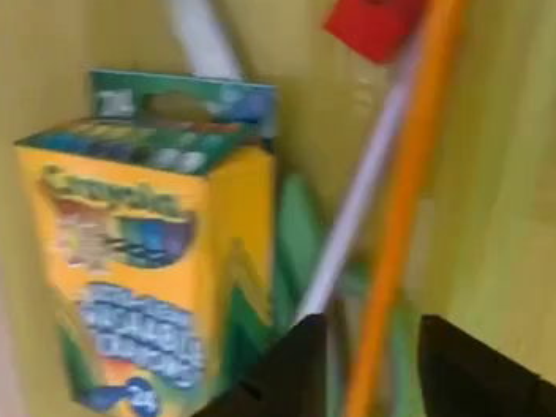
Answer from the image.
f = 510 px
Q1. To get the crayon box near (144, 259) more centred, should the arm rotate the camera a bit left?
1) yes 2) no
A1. 1

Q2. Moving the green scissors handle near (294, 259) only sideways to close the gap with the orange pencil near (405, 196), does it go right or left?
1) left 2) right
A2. 2

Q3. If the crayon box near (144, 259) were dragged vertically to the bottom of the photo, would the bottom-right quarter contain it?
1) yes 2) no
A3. 2

